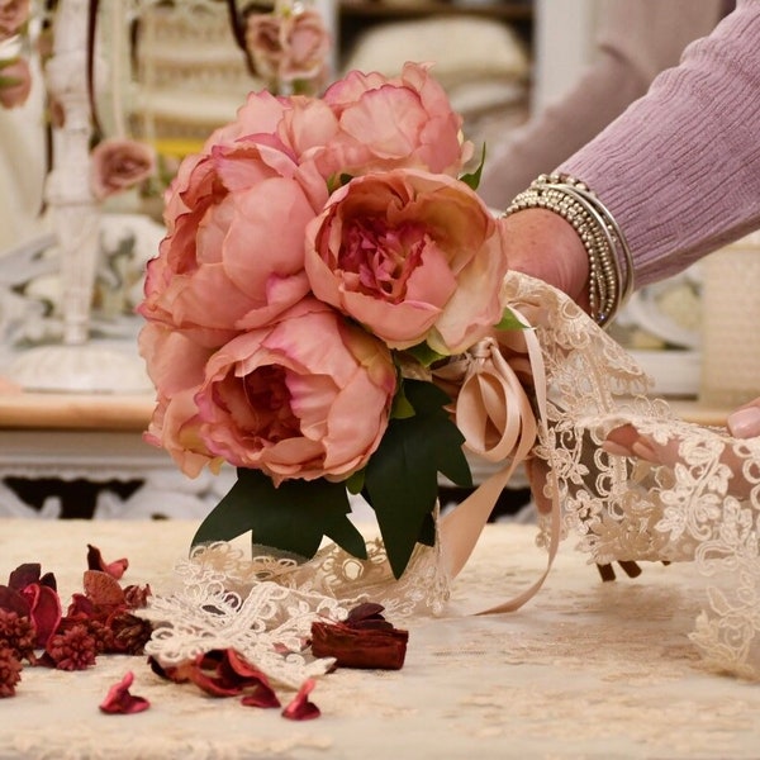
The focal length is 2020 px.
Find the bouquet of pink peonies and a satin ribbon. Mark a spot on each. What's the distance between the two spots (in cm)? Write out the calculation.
Bouquet of pink peonies: pixel (322, 310), depth: about 86.7 cm
Satin ribbon: pixel (498, 441), depth: about 94.5 cm
Offset in the image plane: about 9.9 cm
Depth offset = 94.5 - 86.7 = 7.8 cm
Total distance = sqrt(offset in the image plane^2 + depth offset^2) = sqrt(9.9^2 + 7.8^2) = 12.6 cm
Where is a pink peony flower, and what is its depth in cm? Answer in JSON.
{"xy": [234, 234], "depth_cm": 85.4}
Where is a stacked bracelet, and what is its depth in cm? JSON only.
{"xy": [590, 236], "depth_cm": 105.0}
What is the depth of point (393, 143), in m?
0.878
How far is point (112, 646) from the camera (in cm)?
85.7
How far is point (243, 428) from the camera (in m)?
0.884
